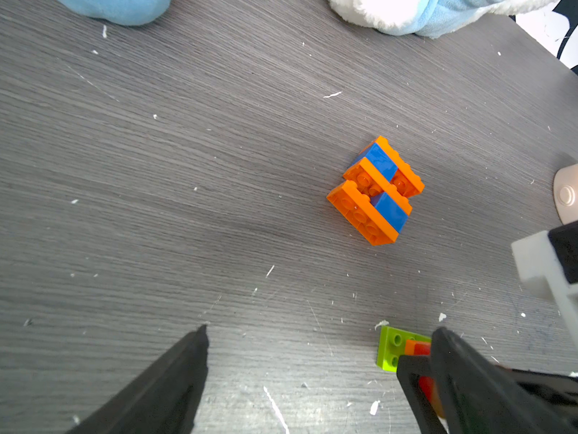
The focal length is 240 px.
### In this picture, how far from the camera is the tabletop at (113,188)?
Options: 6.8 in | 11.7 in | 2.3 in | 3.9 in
6.8 in

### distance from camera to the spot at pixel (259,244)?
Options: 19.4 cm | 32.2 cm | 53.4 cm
19.4 cm

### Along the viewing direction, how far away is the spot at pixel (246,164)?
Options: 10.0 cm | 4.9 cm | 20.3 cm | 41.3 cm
20.3 cm

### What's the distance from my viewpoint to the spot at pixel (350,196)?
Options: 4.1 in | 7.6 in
7.6 in

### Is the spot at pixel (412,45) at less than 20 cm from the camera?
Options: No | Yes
No

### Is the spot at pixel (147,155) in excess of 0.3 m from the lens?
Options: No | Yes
No

